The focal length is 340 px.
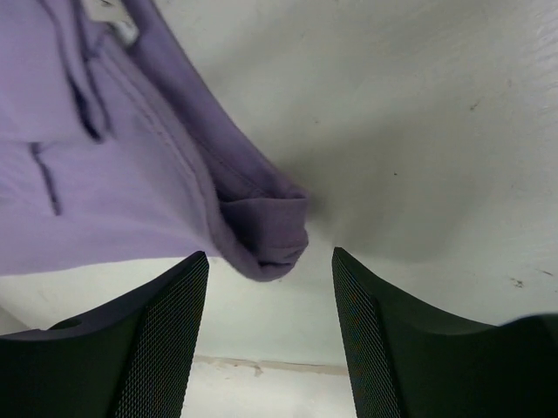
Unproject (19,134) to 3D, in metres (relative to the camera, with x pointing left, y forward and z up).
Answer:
(0.121, 0.157, 0.036)

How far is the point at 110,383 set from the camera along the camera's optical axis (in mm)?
66

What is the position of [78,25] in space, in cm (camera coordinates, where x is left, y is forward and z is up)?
(6.9, 11.5, 6.4)

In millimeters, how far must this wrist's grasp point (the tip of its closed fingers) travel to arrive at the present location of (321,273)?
33

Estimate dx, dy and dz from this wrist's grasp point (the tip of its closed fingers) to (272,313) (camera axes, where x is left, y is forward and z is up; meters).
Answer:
(0.000, 0.063, -0.043)

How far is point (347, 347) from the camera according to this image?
0.119 m

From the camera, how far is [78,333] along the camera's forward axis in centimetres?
6.4

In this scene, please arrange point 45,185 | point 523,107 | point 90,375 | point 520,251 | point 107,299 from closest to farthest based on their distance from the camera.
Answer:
point 90,375 → point 523,107 → point 520,251 → point 45,185 → point 107,299

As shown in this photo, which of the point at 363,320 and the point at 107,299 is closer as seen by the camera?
the point at 363,320

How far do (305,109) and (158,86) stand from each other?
57 millimetres

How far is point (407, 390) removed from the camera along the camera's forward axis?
6.3 centimetres

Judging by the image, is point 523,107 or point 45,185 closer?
point 523,107

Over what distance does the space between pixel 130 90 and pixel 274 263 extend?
0.275ft

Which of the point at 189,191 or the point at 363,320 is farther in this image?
the point at 189,191

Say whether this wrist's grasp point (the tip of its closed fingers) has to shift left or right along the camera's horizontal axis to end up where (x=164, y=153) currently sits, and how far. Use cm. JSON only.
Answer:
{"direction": "left", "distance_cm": 4.0}

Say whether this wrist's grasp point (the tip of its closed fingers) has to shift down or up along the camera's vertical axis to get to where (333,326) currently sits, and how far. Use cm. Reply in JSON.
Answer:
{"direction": "down", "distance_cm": 4.5}

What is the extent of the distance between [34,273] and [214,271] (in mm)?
297

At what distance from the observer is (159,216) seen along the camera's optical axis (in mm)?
185

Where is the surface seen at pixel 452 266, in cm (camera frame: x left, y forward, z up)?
(-6.6, 13.1, -2.1)

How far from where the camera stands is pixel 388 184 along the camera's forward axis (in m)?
0.120

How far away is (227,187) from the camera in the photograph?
0.143 metres

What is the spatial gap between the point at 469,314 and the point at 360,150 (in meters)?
0.088

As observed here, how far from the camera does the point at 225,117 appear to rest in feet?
0.426

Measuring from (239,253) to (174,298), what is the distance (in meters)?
0.034

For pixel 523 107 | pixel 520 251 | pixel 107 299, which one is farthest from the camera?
pixel 107 299

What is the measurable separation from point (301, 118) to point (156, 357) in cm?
8.6

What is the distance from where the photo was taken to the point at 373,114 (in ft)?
0.349
